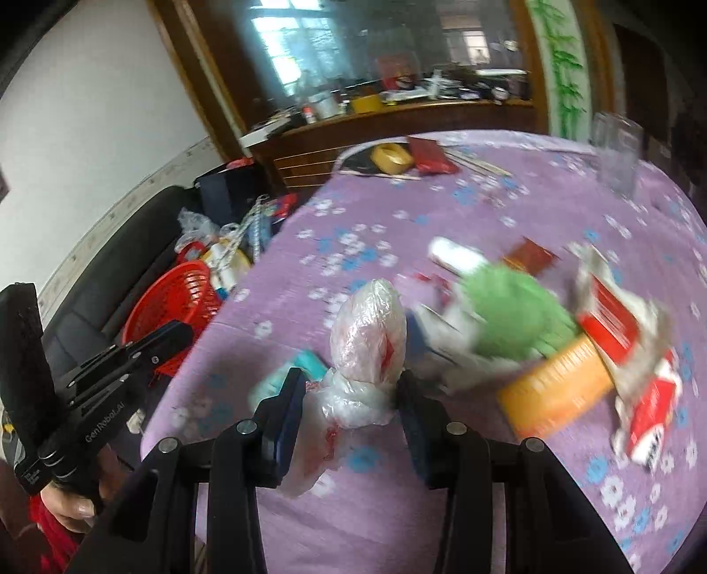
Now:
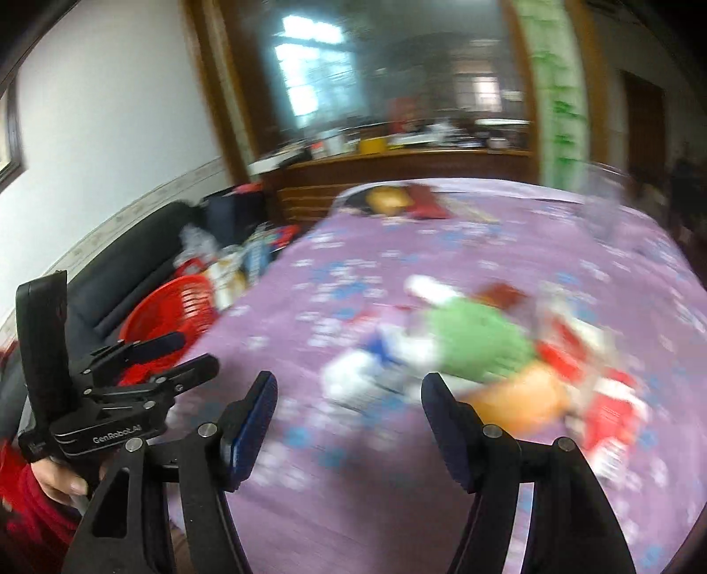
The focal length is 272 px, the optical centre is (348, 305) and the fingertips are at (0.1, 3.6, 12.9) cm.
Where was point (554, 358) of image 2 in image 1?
[596, 331]
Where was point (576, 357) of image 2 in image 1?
[622, 333]
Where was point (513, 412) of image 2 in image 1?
[556, 397]
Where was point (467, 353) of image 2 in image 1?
[507, 332]
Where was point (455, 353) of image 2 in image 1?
[494, 331]
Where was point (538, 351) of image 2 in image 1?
[578, 323]
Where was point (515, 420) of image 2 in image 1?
[558, 407]
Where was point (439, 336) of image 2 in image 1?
[474, 313]
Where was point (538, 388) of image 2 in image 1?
[581, 367]
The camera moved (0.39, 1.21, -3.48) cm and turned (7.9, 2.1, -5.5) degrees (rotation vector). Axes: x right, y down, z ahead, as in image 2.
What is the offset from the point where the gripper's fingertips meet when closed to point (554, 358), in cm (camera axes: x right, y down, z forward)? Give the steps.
Same point in image 1: (596, 331)
Lens distortion: too large to triangulate
Depth by eye ≈ 17.0 cm
Right of the camera ≈ 16.6 cm
Down from the camera ≈ 4.3 cm
From the fingertips = (right, down, depth) − fingertips = (16.6, 4.3, 17.0) − (0.1, 3.6, 12.9) = (16.5, 0.7, 4.1) cm
Between the fingers? no
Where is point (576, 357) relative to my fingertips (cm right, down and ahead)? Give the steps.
Same point in image 1: (622, 333)
Lens distortion: too large to triangulate
Depth by eye ≈ 14.5 cm
Right of the camera ≈ 16.9 cm
Down from the camera ≈ 3.8 cm
From the fingertips = (right, down, depth) − fingertips = (16.9, 3.8, 14.5) − (0.1, 3.6, 12.9) = (16.8, 0.2, 1.6) cm
Between the fingers? no
